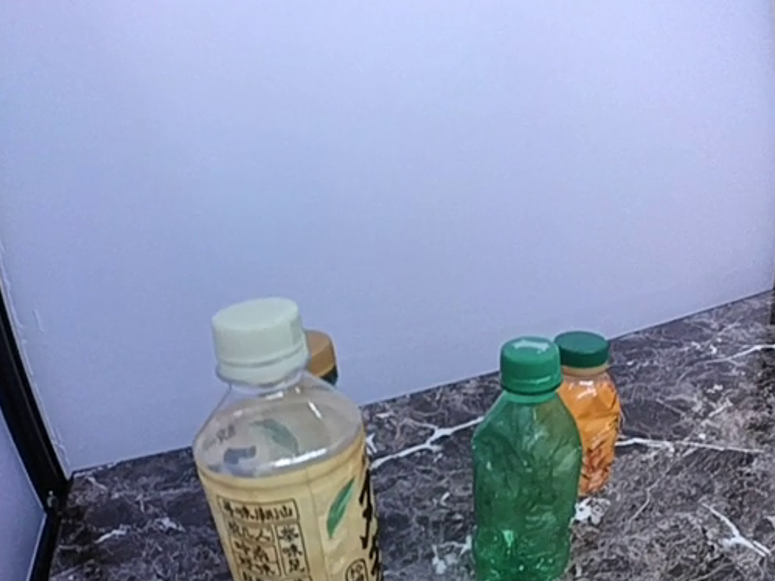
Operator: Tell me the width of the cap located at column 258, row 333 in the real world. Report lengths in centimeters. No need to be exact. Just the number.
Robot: 3
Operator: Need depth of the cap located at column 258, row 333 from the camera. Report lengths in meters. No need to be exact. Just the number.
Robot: 0.16
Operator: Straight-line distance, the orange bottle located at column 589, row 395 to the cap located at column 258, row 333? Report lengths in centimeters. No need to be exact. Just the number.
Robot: 26
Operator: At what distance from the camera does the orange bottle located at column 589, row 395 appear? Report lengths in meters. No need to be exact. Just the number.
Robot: 0.34
